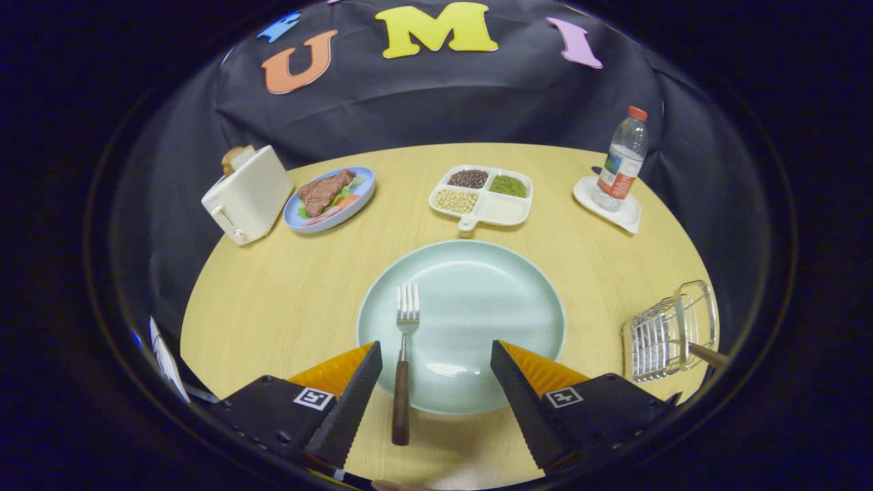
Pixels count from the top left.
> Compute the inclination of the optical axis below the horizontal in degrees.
49
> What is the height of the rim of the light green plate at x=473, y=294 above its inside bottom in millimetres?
21
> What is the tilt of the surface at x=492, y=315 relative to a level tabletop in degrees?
3
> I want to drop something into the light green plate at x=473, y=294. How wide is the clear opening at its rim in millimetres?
189
